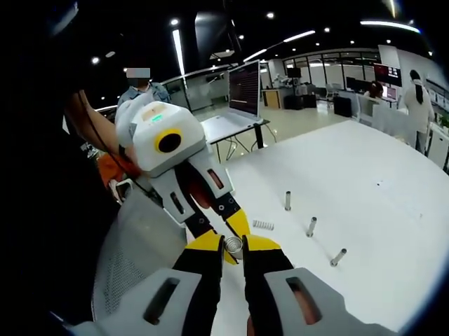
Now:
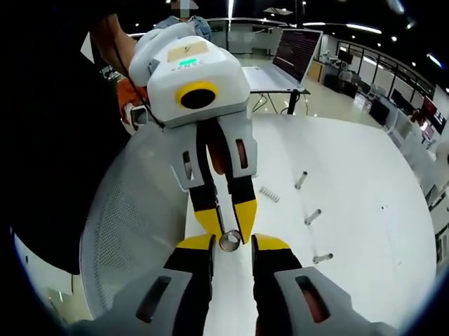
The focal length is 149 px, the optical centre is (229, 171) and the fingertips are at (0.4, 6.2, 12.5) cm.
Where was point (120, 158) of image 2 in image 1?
[114, 226]
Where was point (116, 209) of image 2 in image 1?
[121, 272]
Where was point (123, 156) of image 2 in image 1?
[117, 223]
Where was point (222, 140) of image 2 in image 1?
[197, 175]
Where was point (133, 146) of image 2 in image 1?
[125, 212]
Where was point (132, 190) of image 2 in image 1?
[133, 253]
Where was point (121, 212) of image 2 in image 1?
[126, 274]
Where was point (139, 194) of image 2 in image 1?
[140, 256]
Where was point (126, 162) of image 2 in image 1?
[121, 228]
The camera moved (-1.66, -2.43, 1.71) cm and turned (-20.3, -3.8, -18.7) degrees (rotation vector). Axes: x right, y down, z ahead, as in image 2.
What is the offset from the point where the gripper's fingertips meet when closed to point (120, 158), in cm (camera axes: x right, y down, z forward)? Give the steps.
Same point in image 1: (114, 226)
Lens distortion: too large to triangulate
Depth by eye ≈ 22.0 cm
Right of the camera ≈ -20.3 cm
Down from the camera ≈ -2.3 cm
Offset = (right, down, depth) - fingertips = (-20.3, -2.3, 22.0) - (0.4, 6.2, 12.5) = (-20.7, -8.5, 9.5) cm
Between the fingers? no
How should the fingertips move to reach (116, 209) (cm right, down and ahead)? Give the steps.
Same point in image 1: (121, 272)
Lens distortion: too large to triangulate
Depth by eye ≈ 20.1 cm
Right of the camera ≈ -20.2 cm
Down from the camera ≈ 6.9 cm
Offset = (right, down, depth) - fingertips = (-20.2, 6.9, 20.1) - (0.4, 6.2, 12.5) = (-20.6, 0.7, 7.6) cm
Between the fingers? no
